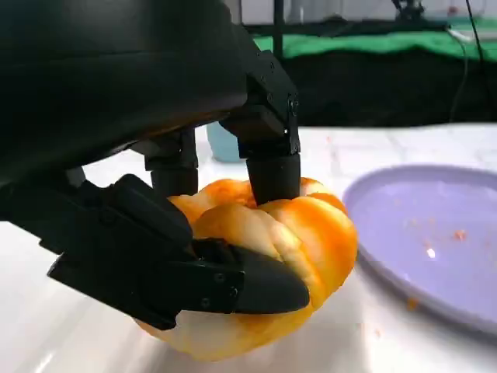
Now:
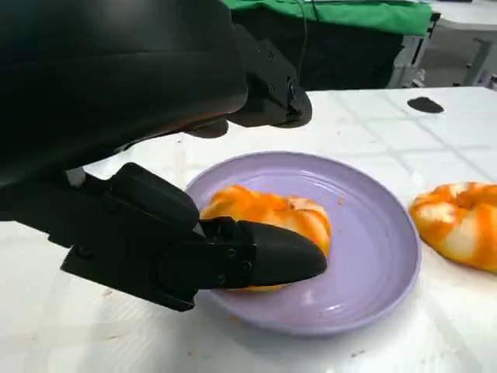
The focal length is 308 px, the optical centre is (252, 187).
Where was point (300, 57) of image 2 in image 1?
[455, 97]
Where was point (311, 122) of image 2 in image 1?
[476, 152]
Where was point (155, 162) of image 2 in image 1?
[310, 170]
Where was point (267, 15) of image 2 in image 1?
[421, 57]
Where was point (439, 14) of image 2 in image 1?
out of view
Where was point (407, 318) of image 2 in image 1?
out of view
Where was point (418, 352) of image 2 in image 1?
out of view
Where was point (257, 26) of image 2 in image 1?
[408, 67]
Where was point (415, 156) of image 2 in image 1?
out of view
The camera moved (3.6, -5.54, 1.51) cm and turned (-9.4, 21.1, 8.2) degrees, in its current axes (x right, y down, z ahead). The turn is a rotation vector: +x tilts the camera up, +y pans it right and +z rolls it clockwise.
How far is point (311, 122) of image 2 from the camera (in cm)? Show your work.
Same point in image 1: (476, 152)
Lens distortion: small
Corrected for the turn = (476, 152) rotated by (9.4, -21.1, -8.2) degrees = (330, 89)
Parallax in y = 89 - 122 = -33 px
Pixels from centre = 89 - 187 = -98 px
Depth = (focal length * move down - pixels from centre * move ahead) / parallax = (308 * (-5.54) - (-98) * 1.51) / (-33) = (-1706.32 - (-147.98)) / (-33) = -1558.34 / (-33) = 47.2 cm
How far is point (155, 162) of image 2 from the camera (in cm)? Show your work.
Same point in image 1: (310, 170)
Lens distortion: small
Corrected for the turn = (310, 170) rotated by (9.4, -21.1, -8.2) degrees = (189, 118)
Parallax in y = 118 - 162 = -44 px
Pixels from centre = 118 - 187 = -69 px
Depth = (focal length * move down - pixels from centre * move ahead) / parallax = (308 * (-5.54) - (-69) * 1.51) / (-44) = (-1706.32 - (-104.19)) / (-44) = -1602.13 / (-44) = 36.4 cm
